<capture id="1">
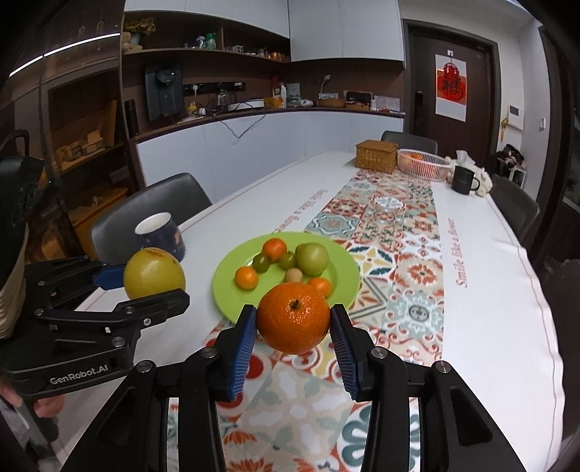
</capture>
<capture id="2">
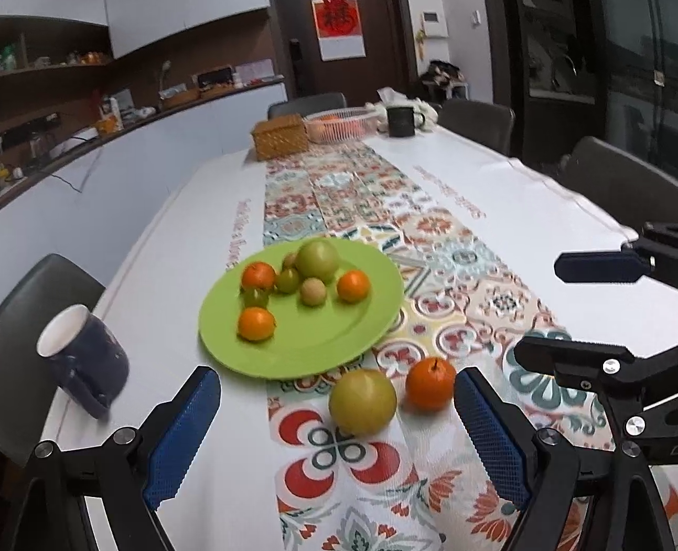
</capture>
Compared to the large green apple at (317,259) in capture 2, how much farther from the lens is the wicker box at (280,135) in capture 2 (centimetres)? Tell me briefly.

Roughly 53 centimetres farther from the camera.

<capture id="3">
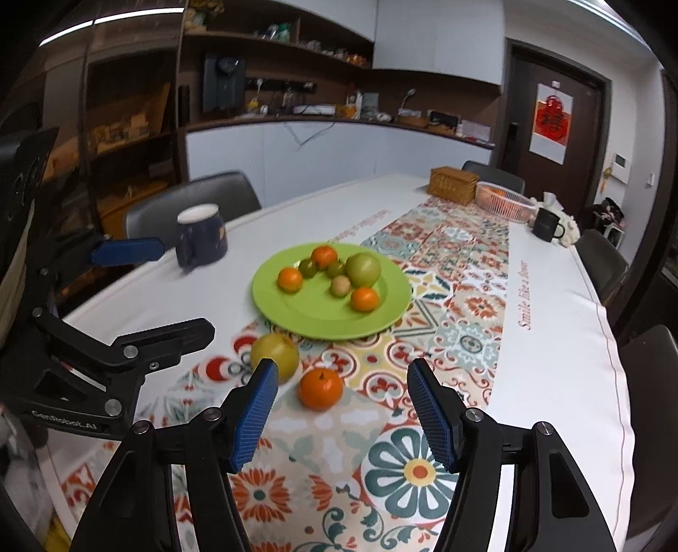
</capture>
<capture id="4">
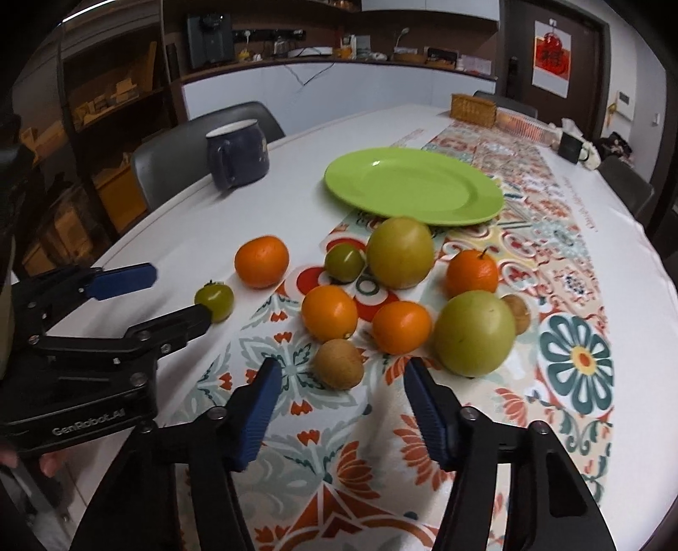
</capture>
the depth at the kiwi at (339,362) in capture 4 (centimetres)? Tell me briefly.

It's 13 centimetres away.

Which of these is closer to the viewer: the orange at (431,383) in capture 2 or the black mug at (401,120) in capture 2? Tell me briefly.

It's the orange.

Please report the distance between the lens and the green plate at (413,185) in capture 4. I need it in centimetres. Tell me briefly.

I'd estimate 30 centimetres.

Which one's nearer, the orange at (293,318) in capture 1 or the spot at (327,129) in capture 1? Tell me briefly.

The orange at (293,318) in capture 1 is closest.

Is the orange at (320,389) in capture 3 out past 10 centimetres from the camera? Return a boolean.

True

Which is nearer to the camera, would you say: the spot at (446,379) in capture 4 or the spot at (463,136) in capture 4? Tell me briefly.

It's the spot at (446,379) in capture 4.

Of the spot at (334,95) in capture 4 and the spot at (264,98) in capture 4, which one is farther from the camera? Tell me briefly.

The spot at (334,95) in capture 4 is the more distant one.

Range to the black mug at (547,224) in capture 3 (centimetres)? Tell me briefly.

About 65 centimetres.

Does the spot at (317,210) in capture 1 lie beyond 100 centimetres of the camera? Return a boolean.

False

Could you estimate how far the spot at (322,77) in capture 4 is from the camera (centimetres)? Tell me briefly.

It's roughly 107 centimetres from the lens.

